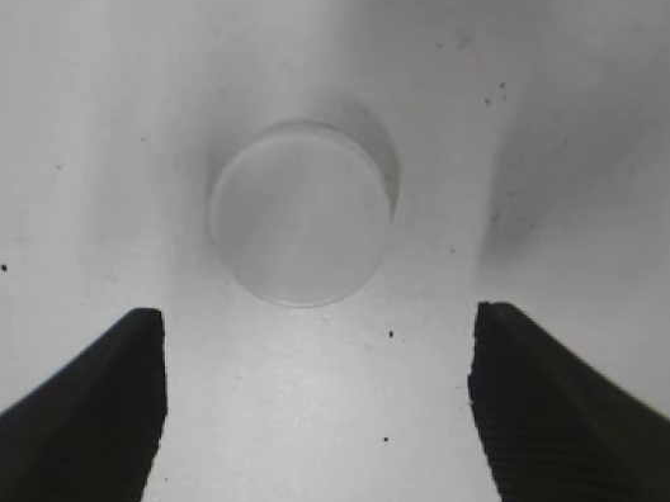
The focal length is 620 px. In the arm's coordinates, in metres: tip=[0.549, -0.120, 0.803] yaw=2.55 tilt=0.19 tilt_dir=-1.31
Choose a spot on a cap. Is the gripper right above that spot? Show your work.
Cap: at (302, 213)
Going straight down, the gripper lands at: (331, 307)
Gap right in the image ≈ -0.008 m
Gap up in the image ≈ 0.020 m
Image right, in the arm's axes = (cos(yaw), sin(yaw)) = (cos(2.55), sin(2.55)) = (-0.830, 0.558)
Image up, in the arm's axes = (-sin(yaw), cos(yaw)) = (-0.558, -0.830)
Move = gap right × image right + gap up × image up = -0.008 × (-0.830, 0.558) + 0.020 × (-0.558, -0.830) = (-0.005, -0.021) m
Target = tip + move = (0.549, -0.120) + (-0.005, -0.021) = (0.544, -0.141) m
Distance to move = √((-0.005)² + (-0.021)²) = 0.022 m
Lined up (within 0.02 m)? 0.022 ≥ 0.02, so no
